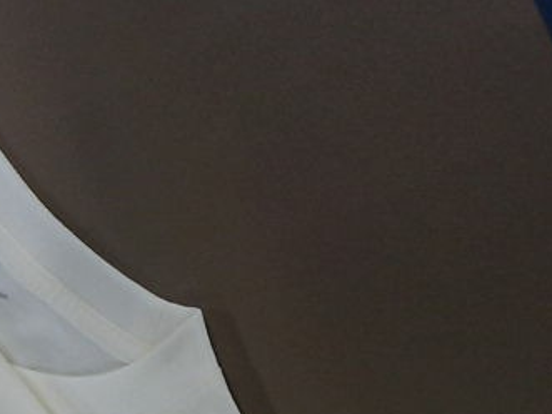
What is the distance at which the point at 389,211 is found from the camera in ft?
0.872

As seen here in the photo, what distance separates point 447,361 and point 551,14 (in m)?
0.121

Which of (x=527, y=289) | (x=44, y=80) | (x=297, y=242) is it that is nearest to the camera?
(x=527, y=289)

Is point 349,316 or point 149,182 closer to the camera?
point 349,316

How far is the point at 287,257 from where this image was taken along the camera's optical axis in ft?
0.909

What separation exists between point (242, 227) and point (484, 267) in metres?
0.087

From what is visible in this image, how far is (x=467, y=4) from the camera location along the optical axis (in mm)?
258

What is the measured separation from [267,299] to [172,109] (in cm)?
7.9

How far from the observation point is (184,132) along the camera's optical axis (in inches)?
11.36

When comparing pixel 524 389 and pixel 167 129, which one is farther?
pixel 167 129

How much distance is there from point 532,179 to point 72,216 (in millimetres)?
171

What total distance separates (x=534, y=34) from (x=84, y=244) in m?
0.180

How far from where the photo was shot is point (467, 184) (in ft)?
0.846

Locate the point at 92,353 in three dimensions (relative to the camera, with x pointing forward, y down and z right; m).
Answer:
(0.298, 0.056, -0.070)

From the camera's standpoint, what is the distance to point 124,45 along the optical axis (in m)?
0.296

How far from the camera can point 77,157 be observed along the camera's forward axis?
30.1cm

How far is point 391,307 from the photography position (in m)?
0.266

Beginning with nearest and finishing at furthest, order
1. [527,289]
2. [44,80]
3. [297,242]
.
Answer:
[527,289] → [297,242] → [44,80]

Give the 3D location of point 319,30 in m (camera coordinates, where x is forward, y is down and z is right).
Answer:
(0.273, -0.062, 0.015)

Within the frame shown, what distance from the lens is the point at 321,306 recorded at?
27.3 centimetres

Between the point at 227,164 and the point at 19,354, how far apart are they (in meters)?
0.113

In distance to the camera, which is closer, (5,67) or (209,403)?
(209,403)

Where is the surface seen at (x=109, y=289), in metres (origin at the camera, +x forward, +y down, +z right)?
(0.295, 0.031, -0.063)
